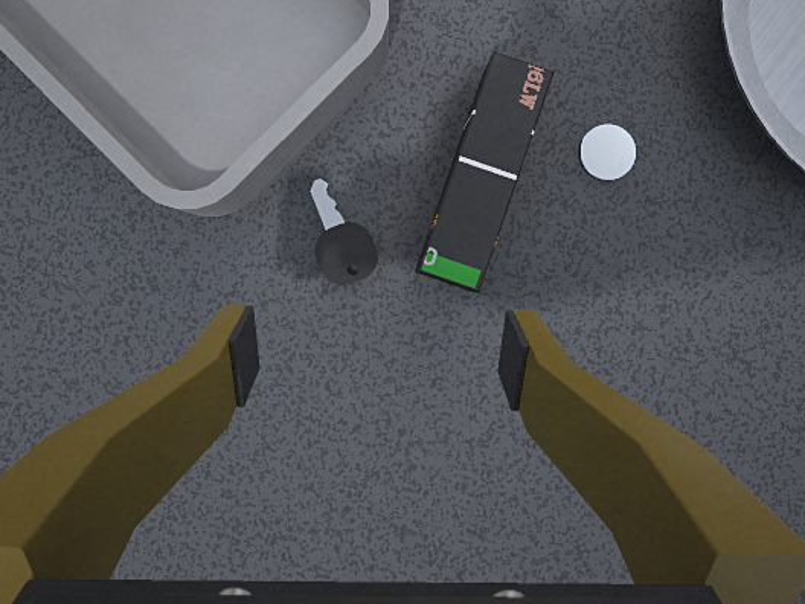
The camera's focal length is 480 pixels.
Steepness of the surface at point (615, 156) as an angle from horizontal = 0 degrees
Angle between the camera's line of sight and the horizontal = 86 degrees
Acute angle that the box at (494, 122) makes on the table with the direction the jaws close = 72 degrees
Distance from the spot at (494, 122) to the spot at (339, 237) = 0.07 m
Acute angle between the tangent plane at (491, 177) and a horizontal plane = 0 degrees
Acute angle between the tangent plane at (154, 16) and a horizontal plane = 0 degrees
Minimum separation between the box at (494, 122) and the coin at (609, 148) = 0.02 m
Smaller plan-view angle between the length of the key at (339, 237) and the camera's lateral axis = 68 degrees
